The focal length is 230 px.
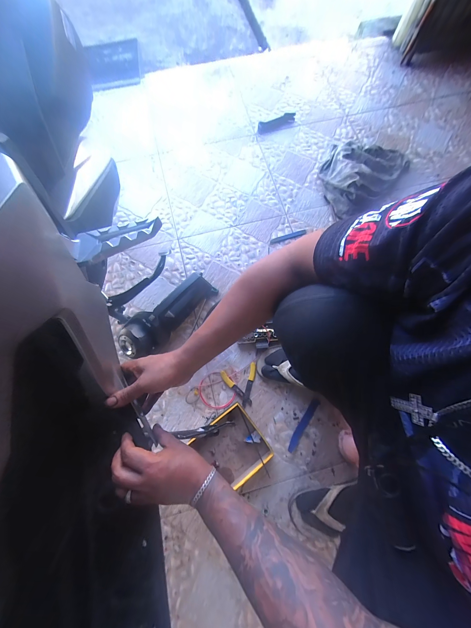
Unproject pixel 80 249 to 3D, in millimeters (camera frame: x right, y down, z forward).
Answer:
(-204, -85, 304)

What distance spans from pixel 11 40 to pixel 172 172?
23.15 inches

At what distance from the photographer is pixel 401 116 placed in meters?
1.00

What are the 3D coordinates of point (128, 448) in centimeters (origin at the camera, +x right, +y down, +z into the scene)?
(-14.9, 18.6, 32.0)

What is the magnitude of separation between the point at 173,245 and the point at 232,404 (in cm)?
55.7

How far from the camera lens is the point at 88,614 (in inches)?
12.62

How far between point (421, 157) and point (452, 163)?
0.14 m

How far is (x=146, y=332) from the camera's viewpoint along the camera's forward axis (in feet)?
2.01

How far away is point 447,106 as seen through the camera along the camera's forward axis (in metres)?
1.00

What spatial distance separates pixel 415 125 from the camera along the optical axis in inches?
38.08

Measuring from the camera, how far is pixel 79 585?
0.32 metres

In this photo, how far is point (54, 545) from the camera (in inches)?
11.99

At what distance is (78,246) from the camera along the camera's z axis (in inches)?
11.99

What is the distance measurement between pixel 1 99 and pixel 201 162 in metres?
0.69

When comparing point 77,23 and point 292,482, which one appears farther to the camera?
point 77,23

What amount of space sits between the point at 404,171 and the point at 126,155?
1086mm

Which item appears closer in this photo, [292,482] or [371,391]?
[371,391]

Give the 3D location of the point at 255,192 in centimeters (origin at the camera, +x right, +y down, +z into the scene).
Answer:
(7.4, -45.8, 87.2)

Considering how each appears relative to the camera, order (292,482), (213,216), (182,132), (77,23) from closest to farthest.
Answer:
1. (292,482)
2. (213,216)
3. (182,132)
4. (77,23)

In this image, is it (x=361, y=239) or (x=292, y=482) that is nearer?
(x=361, y=239)

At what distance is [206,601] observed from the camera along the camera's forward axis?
1.816 feet

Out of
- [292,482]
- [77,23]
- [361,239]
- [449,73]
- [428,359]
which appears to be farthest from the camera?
[77,23]

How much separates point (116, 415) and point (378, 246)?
419 mm
